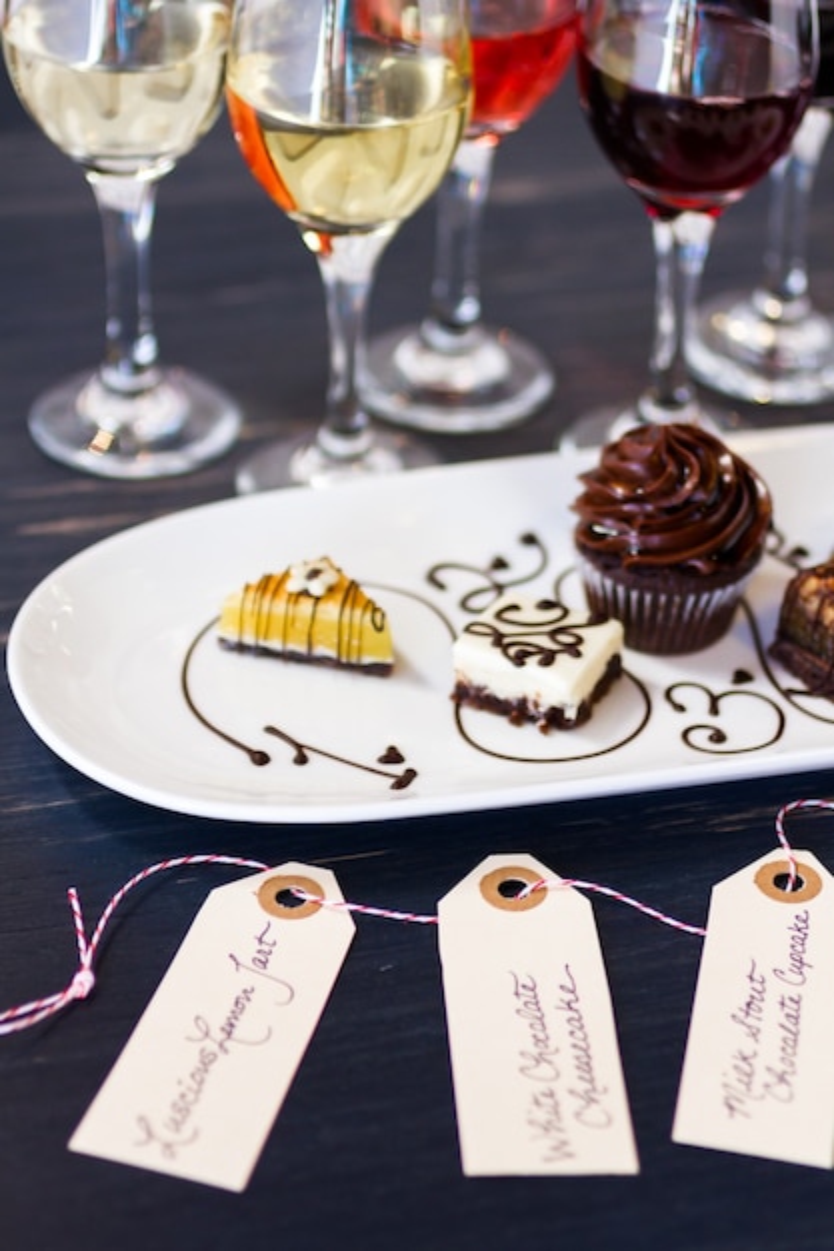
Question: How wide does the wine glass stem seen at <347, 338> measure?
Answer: 1 centimeter.

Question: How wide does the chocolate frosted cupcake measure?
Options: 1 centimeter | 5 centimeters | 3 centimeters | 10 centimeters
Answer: 5 centimeters

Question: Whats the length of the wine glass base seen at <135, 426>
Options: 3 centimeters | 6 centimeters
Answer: 6 centimeters

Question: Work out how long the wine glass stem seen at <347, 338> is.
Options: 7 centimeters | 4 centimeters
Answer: 7 centimeters

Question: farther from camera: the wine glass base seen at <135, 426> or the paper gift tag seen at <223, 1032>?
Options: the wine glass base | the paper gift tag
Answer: the wine glass base

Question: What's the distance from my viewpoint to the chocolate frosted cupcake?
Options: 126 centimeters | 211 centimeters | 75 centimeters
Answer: 75 centimeters

